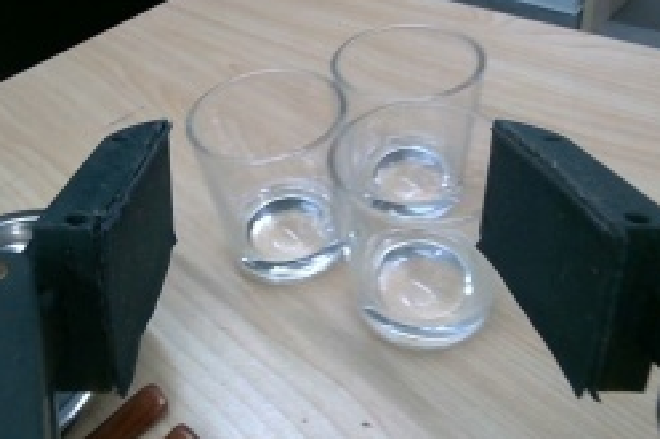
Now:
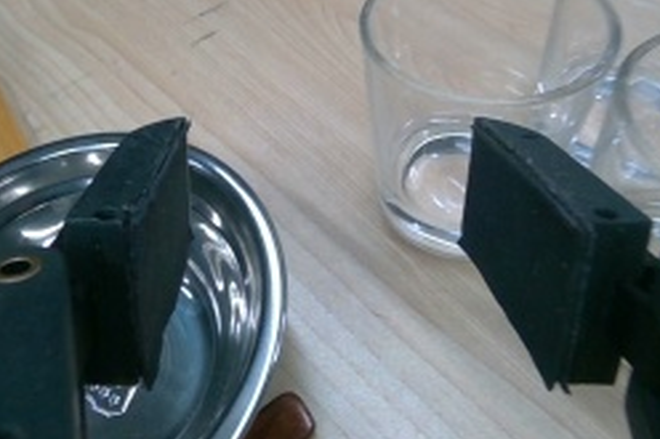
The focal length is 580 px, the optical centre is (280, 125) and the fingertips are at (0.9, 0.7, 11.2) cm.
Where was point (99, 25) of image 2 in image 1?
[30, 137]
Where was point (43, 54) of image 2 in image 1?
out of view
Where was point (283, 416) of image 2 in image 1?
[143, 399]
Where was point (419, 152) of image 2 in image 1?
[259, 213]
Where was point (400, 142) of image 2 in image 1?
[243, 206]
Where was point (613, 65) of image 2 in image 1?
[335, 132]
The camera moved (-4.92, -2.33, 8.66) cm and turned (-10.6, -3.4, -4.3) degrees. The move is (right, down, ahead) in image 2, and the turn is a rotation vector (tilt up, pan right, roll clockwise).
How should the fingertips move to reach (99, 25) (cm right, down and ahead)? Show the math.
Match in image 1: (30, 137)
Lens distortion: small
With the camera's turn undone = (30, 137) rotated by (10.6, 3.4, 4.3) degrees = (70, 12)
Parallax in x = 70 − 99 = -29 px
Pixels from centre = 70 − 280 = -210 px
Depth = (focal length × move right − pixels from centre × move ahead) / parallax = (580 × (-4.92) − (-210) × 8.66) / (-29) = (-2853.6 − (-1818.6)) / (-29) = -1035 / (-29) = 35.7 cm
Right of the camera = (x − centre x) × depth / focal length = (99 − 280) × 35.7 / 580 = -11.1 cm
Down from the camera = (y − centre y) × depth / focal length = (25 − 125) × 35.7 / 580 = -6.2 cm
Offset = (right, down, depth) − fingertips = (-11.1, -6.2, 35.7) − (0.9, 0.7, 11.2) = (-12.0, -6.9, 24.5) cm
Is that point where the fingertips would close? no
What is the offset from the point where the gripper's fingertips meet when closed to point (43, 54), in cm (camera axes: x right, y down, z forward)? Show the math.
Match in image 1: out of view, so can't triangulate
Depth ≈ 33.2 cm
Right of the camera = (x − centre x) × depth / focal length = (43 − 280) × 33.2 / 580 = -13.6 cm
Down from the camera = (y − centre y) × depth / focal length = (54 − 125) × 33.2 / 580 = -4.1 cm
Offset = (right, down, depth) − fingertips = (-13.6, -4.1, 33.2) − (0.9, 0.7, 11.2) = (-14.5, -4.8, 22.0) cm
Is that point where the fingertips would close? no
